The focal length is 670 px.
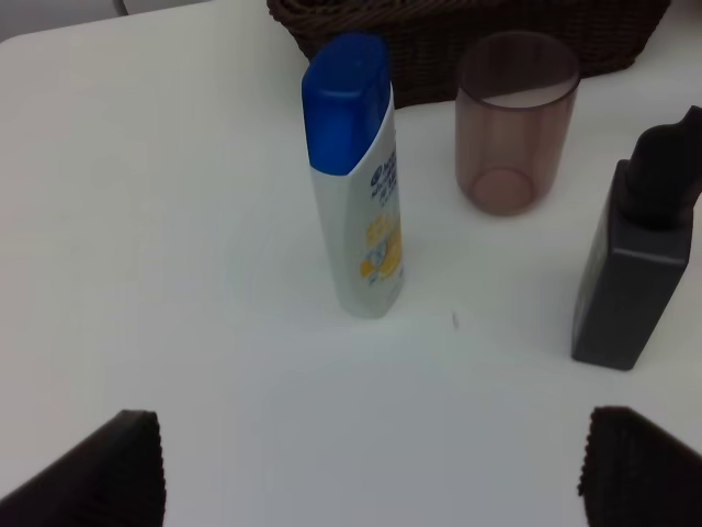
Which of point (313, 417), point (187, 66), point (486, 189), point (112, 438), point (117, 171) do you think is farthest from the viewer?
point (187, 66)

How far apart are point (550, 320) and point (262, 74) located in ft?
1.035

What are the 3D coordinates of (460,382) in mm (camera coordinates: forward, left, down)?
(393, -65, 72)

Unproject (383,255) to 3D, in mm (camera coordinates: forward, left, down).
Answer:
(379, -19, -3)

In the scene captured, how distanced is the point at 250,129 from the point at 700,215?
0.327 meters

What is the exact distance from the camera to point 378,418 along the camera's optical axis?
384 mm

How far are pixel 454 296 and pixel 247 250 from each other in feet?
0.476

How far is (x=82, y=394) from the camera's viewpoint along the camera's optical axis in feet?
1.336

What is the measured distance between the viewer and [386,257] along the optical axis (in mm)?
384

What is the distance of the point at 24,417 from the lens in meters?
0.401

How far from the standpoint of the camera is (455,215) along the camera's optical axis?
46.4 cm

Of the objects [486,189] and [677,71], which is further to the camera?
[677,71]

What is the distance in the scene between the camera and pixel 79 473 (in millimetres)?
89

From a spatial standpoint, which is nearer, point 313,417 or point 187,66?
point 313,417

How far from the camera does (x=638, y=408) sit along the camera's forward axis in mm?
375

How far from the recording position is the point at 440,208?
0.469 m

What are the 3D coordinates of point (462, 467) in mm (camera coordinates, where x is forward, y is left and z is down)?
(365, -61, 113)

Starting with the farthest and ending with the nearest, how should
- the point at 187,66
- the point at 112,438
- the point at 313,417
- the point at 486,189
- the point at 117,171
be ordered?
the point at 187,66 > the point at 117,171 > the point at 486,189 > the point at 313,417 > the point at 112,438

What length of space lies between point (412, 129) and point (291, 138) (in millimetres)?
95

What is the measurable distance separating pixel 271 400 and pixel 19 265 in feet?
0.693

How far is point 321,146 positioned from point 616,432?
0.226 metres

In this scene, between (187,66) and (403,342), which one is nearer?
(403,342)

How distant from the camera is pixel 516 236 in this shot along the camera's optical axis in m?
0.450
